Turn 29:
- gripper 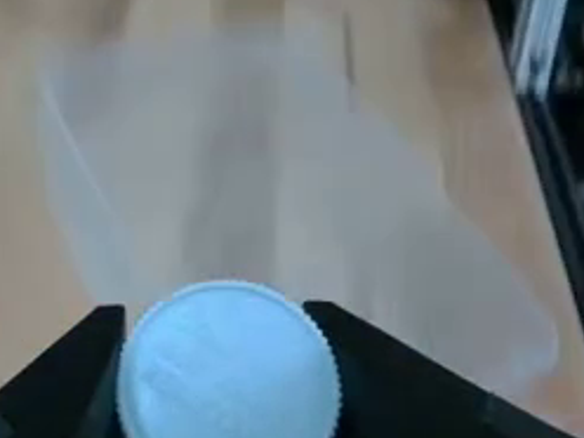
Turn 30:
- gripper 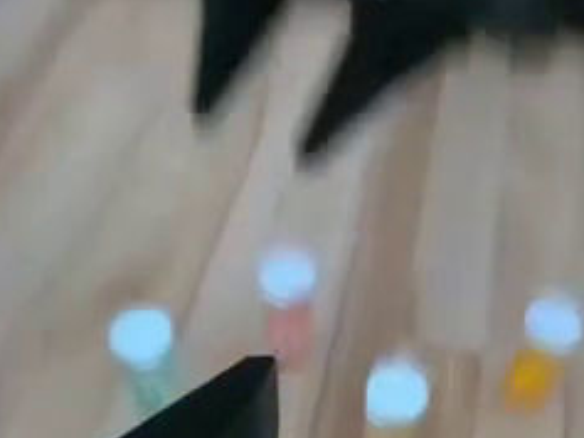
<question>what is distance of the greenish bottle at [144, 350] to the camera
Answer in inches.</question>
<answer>The depth is 14 inches.</answer>
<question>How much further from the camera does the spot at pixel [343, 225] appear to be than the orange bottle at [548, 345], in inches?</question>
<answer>Roughly 5 inches farther from the camera.</answer>
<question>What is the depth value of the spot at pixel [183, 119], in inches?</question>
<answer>21 inches or so.</answer>
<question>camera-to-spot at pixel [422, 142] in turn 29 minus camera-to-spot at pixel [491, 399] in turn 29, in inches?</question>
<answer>14 inches, approximately.</answer>
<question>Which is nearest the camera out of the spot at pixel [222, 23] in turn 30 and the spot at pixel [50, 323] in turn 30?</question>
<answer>Pretty sure it's the spot at pixel [222, 23] in turn 30.</answer>
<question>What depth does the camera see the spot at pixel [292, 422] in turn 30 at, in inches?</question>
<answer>Close to 15 inches.</answer>
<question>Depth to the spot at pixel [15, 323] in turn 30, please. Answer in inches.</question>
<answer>The camera is 17 inches from the spot at pixel [15, 323] in turn 30.</answer>
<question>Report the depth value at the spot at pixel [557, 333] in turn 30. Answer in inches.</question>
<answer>About 14 inches from the camera.</answer>
